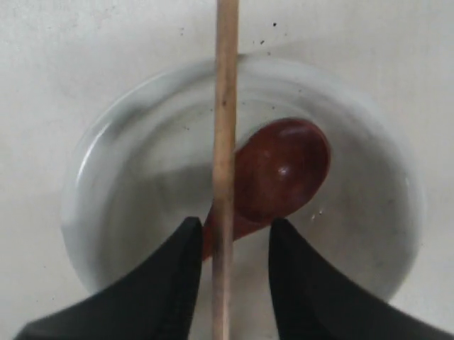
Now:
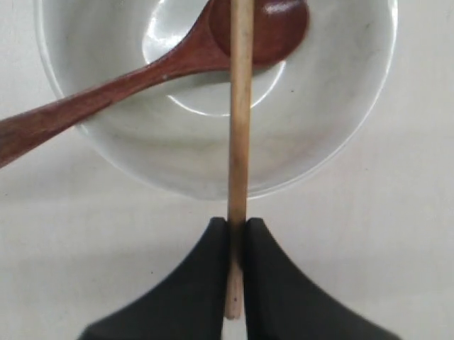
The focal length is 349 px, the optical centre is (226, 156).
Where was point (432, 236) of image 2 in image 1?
out of view
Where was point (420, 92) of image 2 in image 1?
out of view
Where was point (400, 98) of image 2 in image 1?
[443, 192]
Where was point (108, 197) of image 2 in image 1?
hidden
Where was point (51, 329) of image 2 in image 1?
out of view
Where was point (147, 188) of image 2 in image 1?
hidden
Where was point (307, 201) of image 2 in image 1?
hidden
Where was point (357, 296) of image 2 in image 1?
out of view
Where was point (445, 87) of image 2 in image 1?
out of view
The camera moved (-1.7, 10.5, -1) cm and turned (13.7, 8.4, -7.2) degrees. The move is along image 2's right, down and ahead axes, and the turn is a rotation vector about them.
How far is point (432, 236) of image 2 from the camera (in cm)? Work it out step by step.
Match in image 1: out of view, so can't triangulate
Depth by eye ≈ 20.9 cm
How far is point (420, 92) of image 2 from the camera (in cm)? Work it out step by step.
Match in image 1: out of view, so can't triangulate
Depth by eye ≈ 19.3 cm
